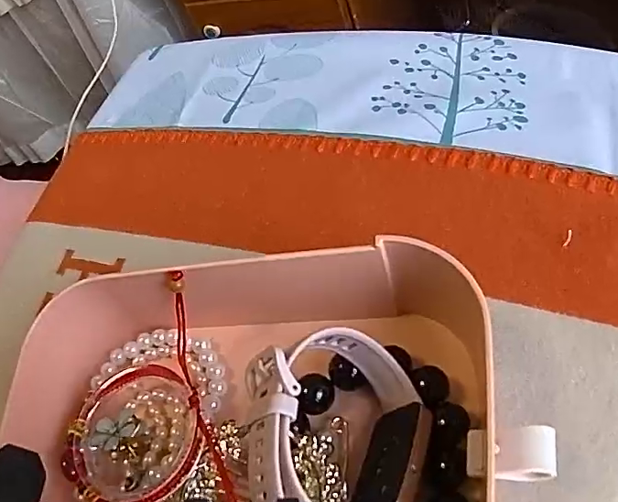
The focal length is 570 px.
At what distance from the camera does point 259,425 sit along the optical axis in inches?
6.37

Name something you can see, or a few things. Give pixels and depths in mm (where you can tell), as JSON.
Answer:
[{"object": "white watch band", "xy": [374, 453]}, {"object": "pearl necklace", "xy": [162, 348]}, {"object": "flower brooch", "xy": [118, 432], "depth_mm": 204}, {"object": "tree-print cloth", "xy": [420, 87], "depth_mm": 302}, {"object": "pink tray", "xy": [448, 279], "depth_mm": 181}]

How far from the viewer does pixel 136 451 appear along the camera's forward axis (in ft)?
0.650

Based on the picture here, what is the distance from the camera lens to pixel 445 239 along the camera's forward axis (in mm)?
236

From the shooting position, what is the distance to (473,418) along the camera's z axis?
183 mm

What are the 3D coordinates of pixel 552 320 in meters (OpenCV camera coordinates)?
(0.096, 0.023, 0.204)

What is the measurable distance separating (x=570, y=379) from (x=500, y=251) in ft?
0.202

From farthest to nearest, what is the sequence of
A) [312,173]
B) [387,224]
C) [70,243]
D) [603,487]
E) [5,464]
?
[70,243] > [312,173] > [387,224] > [603,487] > [5,464]

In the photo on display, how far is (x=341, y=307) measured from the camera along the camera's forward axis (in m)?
0.217

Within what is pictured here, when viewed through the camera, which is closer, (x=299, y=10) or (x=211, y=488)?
(x=211, y=488)

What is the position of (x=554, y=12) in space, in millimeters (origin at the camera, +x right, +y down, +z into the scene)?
(503, -506, 998)

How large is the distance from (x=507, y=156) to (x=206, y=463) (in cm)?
19.4

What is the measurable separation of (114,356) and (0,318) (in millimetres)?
100

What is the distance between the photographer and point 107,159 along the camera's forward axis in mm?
333

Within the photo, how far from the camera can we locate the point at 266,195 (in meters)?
0.277

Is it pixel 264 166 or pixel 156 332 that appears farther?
pixel 264 166

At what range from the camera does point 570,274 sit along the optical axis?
21.3cm

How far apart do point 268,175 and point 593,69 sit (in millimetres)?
197
